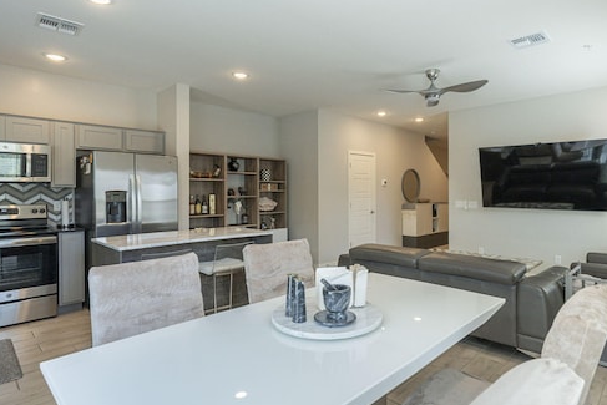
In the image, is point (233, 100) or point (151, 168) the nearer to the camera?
point (151, 168)

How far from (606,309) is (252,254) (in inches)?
67.6

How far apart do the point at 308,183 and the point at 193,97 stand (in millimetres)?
2226

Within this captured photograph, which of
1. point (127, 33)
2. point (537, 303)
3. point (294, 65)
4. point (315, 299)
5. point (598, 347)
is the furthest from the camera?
point (294, 65)

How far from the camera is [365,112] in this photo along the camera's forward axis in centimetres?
648

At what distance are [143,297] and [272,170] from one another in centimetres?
526

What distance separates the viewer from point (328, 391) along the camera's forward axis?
3.41 ft

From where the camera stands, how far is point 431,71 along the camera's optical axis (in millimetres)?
4119

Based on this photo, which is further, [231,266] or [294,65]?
[294,65]

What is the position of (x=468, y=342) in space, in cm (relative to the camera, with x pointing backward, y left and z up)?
(-308, -139, -117)

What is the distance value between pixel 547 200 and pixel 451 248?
1.75m

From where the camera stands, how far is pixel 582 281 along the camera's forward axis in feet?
8.92

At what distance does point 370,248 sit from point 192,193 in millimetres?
3573

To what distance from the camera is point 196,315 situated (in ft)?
6.38

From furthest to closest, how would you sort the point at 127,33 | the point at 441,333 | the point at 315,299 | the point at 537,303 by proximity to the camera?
the point at 127,33 > the point at 537,303 > the point at 315,299 > the point at 441,333

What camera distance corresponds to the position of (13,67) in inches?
181

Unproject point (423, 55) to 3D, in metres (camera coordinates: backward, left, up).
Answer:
(-3.73, -1.23, 1.51)

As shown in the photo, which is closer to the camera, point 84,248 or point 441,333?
point 441,333

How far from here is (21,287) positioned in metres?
4.12

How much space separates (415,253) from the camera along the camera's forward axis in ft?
10.5

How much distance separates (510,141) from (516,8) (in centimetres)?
328

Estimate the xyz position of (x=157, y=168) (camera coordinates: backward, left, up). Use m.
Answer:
(-4.86, 1.77, 0.42)

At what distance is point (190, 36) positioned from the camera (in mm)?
3543
